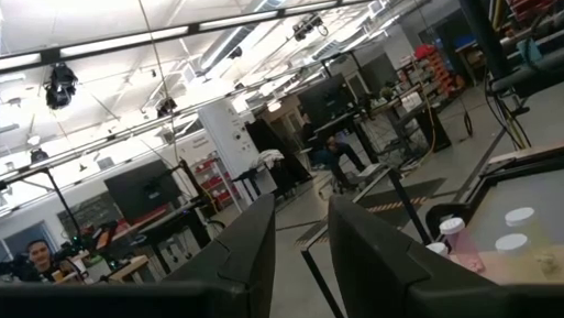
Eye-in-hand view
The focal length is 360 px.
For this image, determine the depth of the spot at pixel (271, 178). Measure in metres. 5.02 metres
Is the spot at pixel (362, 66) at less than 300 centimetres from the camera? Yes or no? no
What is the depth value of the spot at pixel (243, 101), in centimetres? 495 centimetres
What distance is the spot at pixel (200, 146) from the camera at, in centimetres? 498 centimetres
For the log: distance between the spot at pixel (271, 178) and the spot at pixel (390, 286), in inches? 195 inches
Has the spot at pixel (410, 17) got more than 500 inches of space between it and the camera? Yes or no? no
